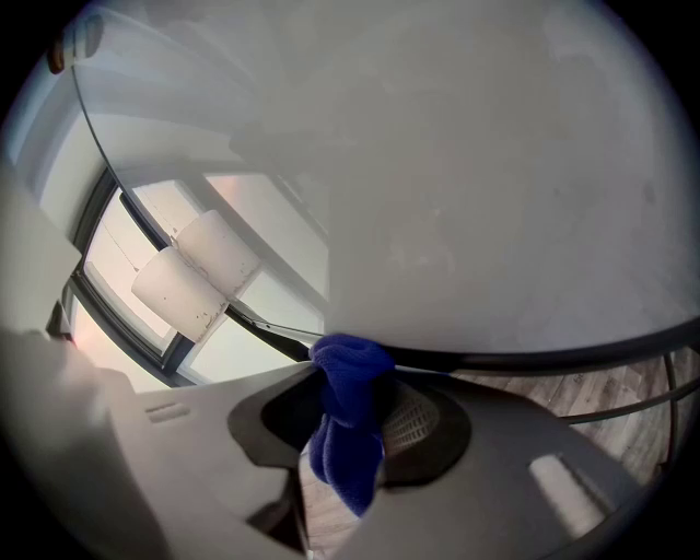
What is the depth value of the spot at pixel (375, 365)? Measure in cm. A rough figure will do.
About 9 cm from the camera.
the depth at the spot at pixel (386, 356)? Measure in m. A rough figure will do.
That's 0.09 m.
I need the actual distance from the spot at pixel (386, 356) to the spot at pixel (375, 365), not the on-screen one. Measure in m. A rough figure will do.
I'd say 0.01 m.
